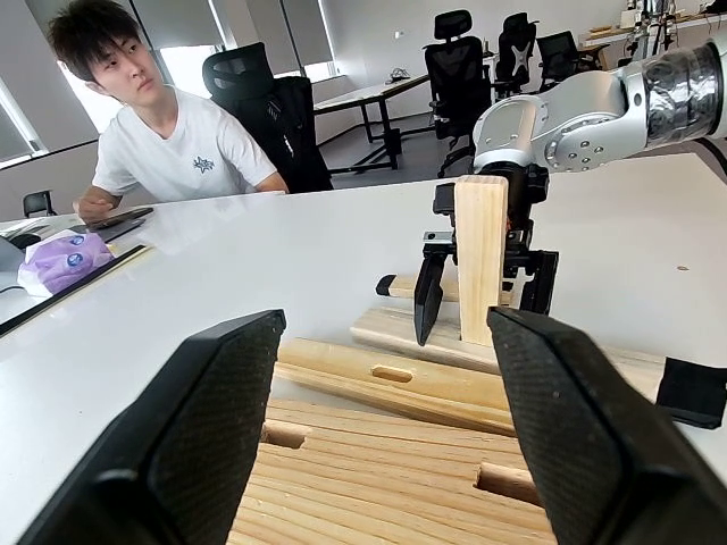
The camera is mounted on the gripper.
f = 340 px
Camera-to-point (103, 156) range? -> Estimated at 104.0 cm.
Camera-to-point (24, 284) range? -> Estimated at 57.1 cm.
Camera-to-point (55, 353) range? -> Estimated at 40.8 cm.
